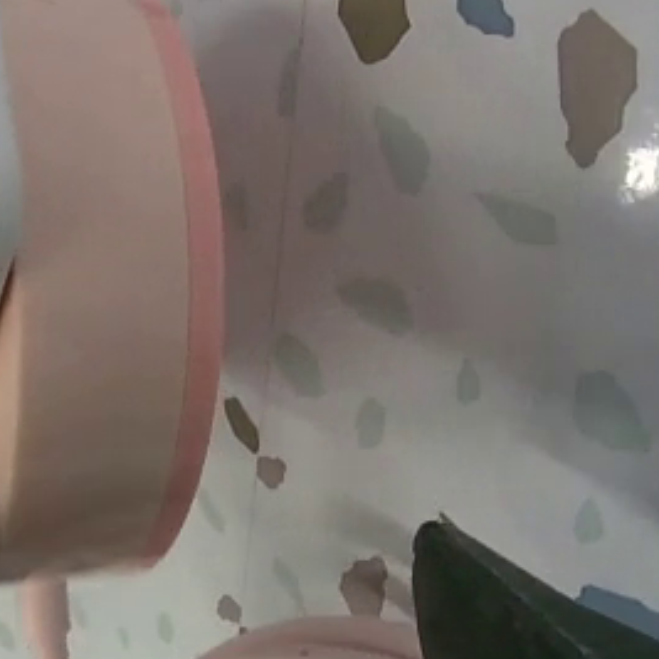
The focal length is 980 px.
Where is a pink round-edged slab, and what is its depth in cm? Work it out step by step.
Position in the image: (95, 287)
Edge pixels: (12, 279), (223, 302)
Size in the image = sqrt((223 - 12)**2 + (302 - 279)**2) = 212 px
Actual size ~ 2.7 cm
Distance = focal length * actual size / size in the image = 980 * 2.7 / 212 = 12.5 cm
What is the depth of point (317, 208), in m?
0.183
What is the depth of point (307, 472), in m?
0.213
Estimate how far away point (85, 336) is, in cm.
12.3
